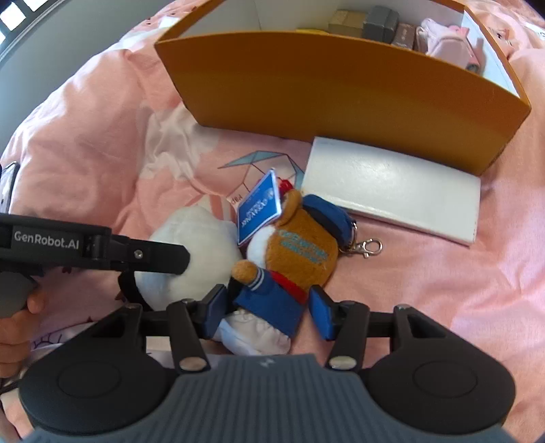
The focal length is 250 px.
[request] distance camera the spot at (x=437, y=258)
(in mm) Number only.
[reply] 164
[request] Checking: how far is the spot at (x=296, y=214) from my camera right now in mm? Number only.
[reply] 167
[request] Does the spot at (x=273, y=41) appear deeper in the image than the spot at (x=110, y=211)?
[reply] no
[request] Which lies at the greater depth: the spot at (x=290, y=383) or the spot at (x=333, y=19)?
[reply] spot at (x=333, y=19)
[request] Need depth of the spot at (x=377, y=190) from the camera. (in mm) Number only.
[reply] 187
